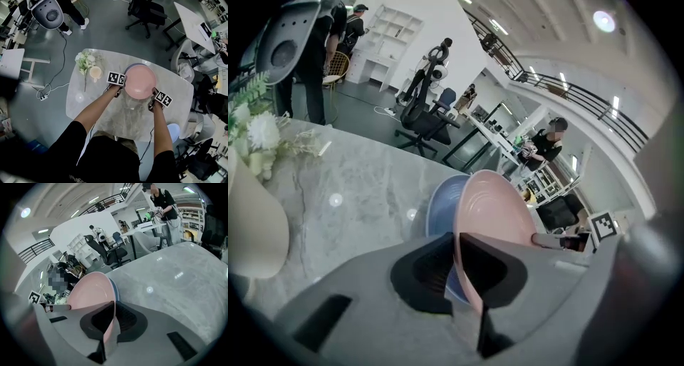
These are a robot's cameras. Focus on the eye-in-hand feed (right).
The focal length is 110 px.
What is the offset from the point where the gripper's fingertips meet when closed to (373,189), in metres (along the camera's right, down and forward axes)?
(-0.128, -0.040, 0.025)

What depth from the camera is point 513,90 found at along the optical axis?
3.272 metres

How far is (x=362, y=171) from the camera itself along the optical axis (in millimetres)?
137

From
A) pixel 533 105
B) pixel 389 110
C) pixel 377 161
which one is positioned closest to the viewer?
pixel 377 161

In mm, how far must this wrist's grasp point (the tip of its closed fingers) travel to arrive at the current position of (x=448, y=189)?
97

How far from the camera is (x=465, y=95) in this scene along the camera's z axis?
3.917m

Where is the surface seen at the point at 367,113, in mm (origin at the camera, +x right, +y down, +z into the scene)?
(-1311, -1002, 1185)

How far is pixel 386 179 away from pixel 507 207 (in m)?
0.216

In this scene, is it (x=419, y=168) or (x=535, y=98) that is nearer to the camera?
(x=419, y=168)

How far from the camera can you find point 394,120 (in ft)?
4.762

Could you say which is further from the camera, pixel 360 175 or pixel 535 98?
pixel 535 98

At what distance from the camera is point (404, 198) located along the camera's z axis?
0.525ft

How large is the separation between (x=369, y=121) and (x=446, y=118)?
115.0cm

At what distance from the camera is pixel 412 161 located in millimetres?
216

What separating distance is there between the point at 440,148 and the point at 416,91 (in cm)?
104.1

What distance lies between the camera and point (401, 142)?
4.158ft

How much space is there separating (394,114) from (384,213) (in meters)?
2.072

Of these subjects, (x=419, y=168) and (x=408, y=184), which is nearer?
(x=408, y=184)

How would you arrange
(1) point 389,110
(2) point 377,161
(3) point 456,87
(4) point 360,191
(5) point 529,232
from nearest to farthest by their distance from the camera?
(4) point 360,191, (2) point 377,161, (5) point 529,232, (1) point 389,110, (3) point 456,87

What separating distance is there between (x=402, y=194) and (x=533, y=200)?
1.691 metres

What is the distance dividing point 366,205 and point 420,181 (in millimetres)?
103

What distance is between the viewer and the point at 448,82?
225.8 centimetres

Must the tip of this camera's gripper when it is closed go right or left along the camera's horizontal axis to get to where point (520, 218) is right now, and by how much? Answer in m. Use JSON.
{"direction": "right", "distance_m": 0.122}

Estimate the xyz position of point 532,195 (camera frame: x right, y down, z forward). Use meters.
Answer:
(1.067, 0.212, 1.320)

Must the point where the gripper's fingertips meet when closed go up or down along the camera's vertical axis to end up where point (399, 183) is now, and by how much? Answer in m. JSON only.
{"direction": "up", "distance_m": 0.048}

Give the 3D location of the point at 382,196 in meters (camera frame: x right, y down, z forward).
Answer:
(-0.107, 0.023, 0.140)

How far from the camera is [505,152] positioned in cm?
113.8
